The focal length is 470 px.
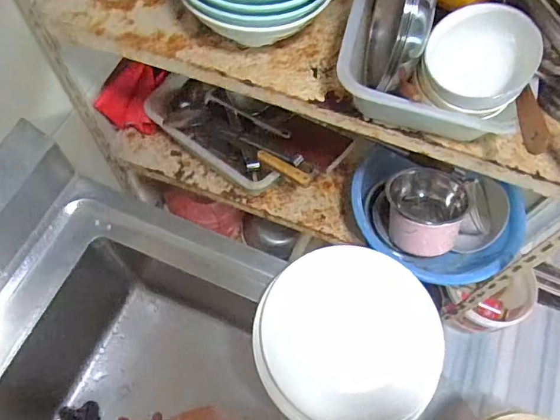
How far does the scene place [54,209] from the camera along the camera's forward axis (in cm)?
72.8

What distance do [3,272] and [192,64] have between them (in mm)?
410

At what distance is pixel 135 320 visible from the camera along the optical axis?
90.0 centimetres

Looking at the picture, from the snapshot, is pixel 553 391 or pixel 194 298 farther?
pixel 553 391

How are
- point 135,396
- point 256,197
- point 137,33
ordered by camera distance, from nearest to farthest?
point 137,33
point 135,396
point 256,197

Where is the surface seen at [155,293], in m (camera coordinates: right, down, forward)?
(-0.247, 0.165, 0.921)

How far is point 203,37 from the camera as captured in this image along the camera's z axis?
0.70 m

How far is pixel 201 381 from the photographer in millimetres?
861

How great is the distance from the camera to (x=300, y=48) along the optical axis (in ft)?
2.30

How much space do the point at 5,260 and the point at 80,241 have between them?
0.338ft

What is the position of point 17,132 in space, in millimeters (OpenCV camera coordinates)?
(-366, -108, 649)

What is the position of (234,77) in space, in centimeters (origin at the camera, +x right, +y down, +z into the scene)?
(-6.6, -19.2, 67.3)

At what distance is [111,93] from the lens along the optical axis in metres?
1.04

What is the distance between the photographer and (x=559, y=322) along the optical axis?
4.677 ft

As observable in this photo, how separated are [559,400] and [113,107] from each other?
1.44 metres

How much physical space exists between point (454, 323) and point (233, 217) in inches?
28.76

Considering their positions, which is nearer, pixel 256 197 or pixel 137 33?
pixel 137 33

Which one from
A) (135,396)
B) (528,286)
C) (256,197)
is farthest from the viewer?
(528,286)

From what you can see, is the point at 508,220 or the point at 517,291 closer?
the point at 508,220

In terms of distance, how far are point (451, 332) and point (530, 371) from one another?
24.8cm

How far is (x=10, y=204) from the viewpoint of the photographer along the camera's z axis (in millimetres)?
645

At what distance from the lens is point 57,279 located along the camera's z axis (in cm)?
69.5

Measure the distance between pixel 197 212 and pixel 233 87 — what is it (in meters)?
0.70
